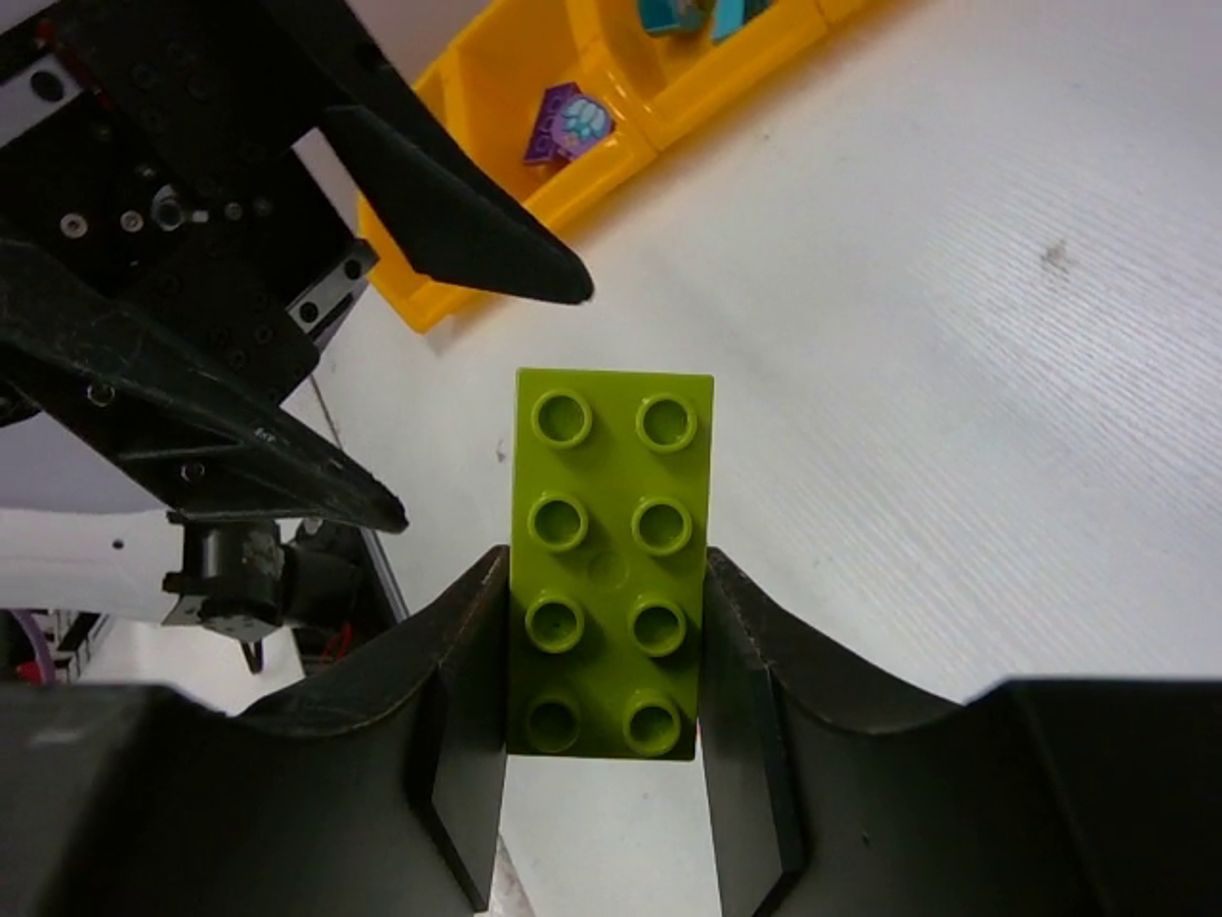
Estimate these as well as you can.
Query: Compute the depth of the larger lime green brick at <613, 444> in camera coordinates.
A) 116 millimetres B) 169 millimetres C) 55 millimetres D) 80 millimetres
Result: A)
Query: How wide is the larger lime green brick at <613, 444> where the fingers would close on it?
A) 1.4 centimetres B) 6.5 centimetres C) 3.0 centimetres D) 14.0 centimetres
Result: C)
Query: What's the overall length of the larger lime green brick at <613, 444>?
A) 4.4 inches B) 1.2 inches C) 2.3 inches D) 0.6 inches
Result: C)
